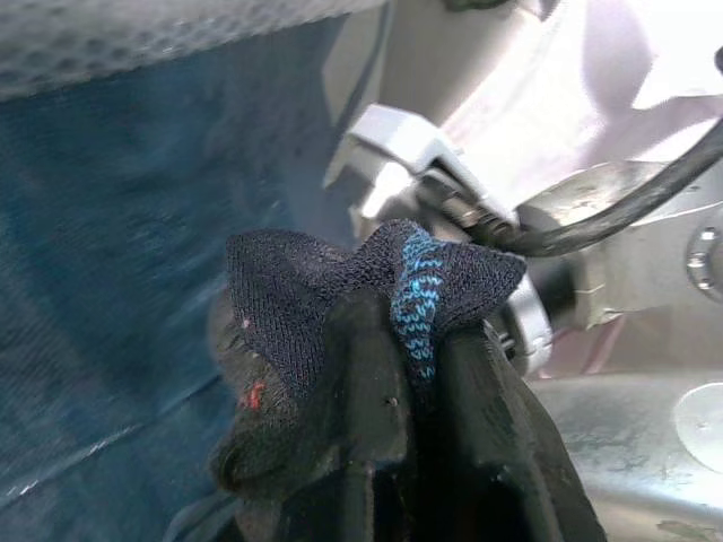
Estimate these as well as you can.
(1) At what distance from the camera does the dark sock seen at 294,294 appear? Use metres. Leave out the unit.
Solution: 0.112
(2) What's the as-the-crow-flies distance from the spot at 184,382 to the dark sock seen at 294,294? Use metres. Leave out the unit.
Solution: 0.203
(3) From the camera's viewpoint, is the spot at 141,130 closer in than the spot at 465,211?
Solution: no
(4) From the camera's point of view, how much farther is the spot at 653,103 than the spot at 34,313? Use metres. Leave out the unit.
Solution: 0.118
(5) Tell me the distance from the viewpoint to the spot at 702,256. Use metres. Leave out the unit.
Solution: 0.162
(6) Which is at a greater distance from the camera, the spot at 377,343 or the spot at 184,382?
Solution: spot at 184,382
(7) Length of the straight line joining the spot at 377,343 and the spot at 34,313? Use metres. Leave out the unit.
Solution: 0.181
